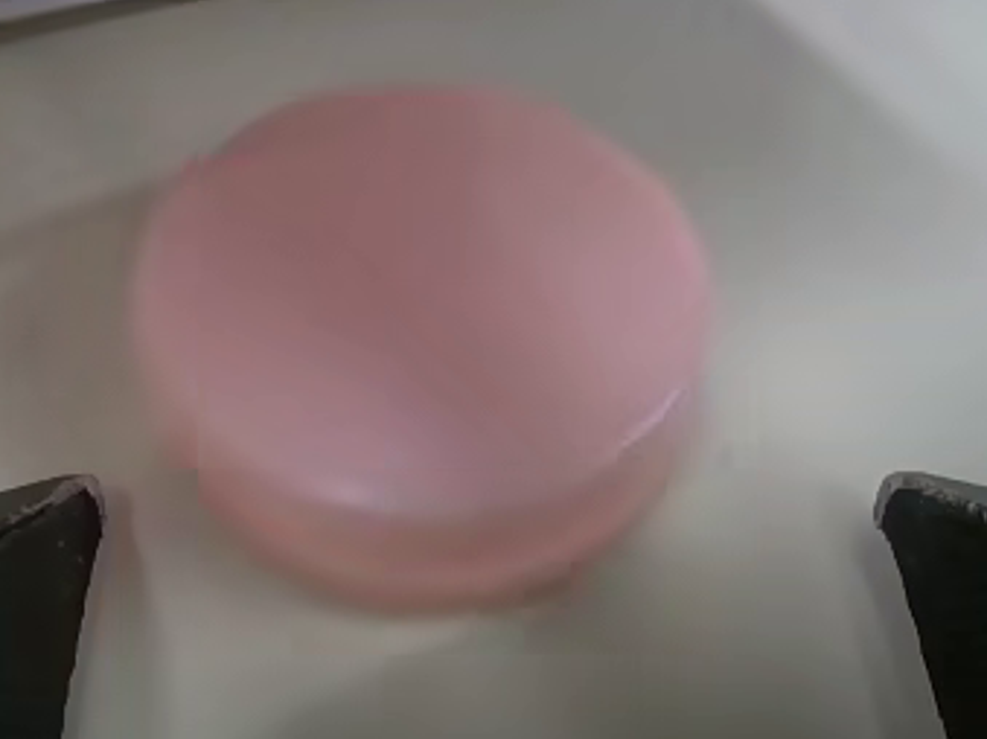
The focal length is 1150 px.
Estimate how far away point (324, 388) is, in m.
0.09
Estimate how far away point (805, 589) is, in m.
0.11
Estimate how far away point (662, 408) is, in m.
0.10
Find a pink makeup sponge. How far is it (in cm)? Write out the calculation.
Position in the image: (420, 333)
Edges: (135, 349), (706, 349)
Size in pixels = 706 − 135 = 571 px
Actual size ≈ 4.9 cm
Depth = focal length × actual size ÷ size in pixels = 1150 × 4.9 ÷ 571 = 9.9 cm
